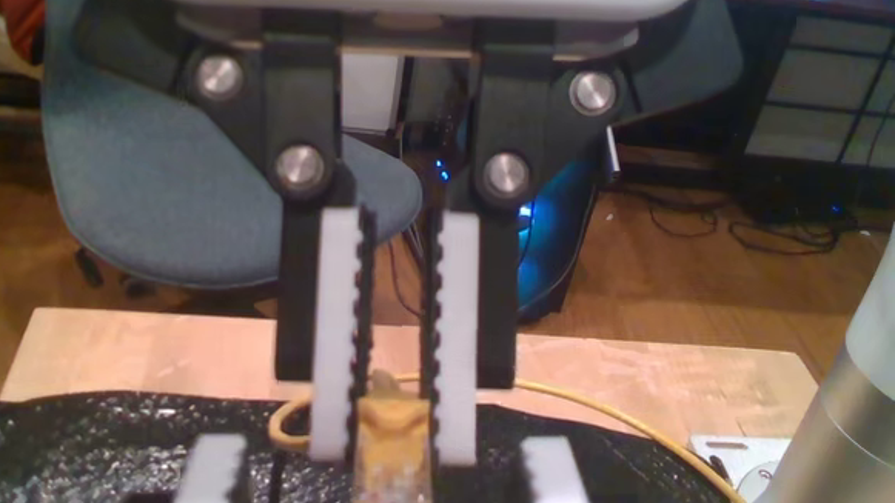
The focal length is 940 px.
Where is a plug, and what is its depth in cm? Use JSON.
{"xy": [395, 480], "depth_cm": 14.3}
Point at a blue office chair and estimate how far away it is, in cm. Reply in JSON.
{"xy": [173, 186], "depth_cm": 133.9}
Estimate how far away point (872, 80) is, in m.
2.433
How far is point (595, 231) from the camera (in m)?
2.396
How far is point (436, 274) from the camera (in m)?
0.160
